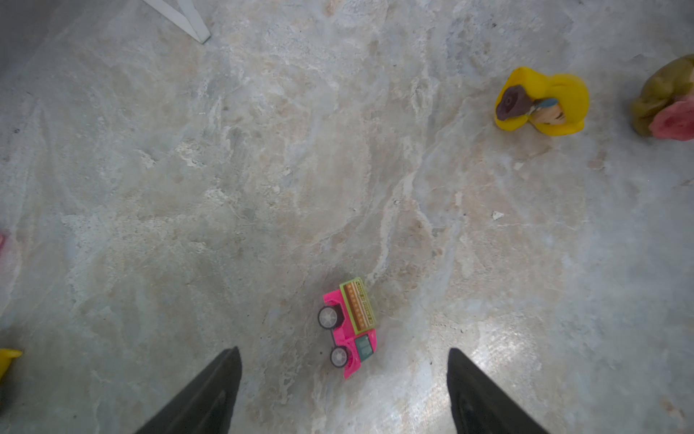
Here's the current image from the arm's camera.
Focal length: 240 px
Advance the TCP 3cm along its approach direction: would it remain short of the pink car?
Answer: Yes.
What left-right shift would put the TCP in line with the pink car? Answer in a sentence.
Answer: With respect to the gripper tips, the lateral displacement of the pink car is 0.4cm to the right.
